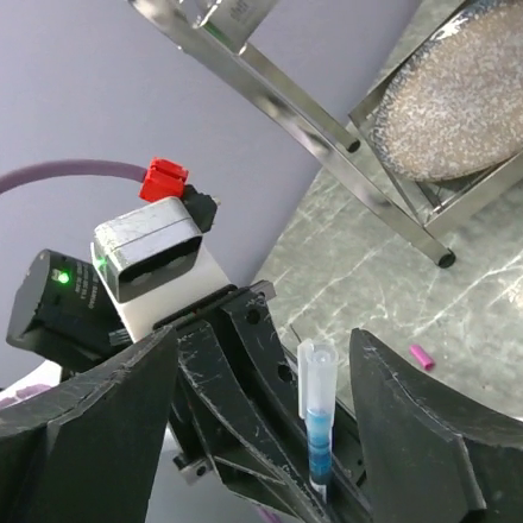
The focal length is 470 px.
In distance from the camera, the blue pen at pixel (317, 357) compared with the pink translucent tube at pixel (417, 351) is closer.
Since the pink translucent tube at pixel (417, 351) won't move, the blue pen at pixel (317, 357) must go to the right in the image to meet it.
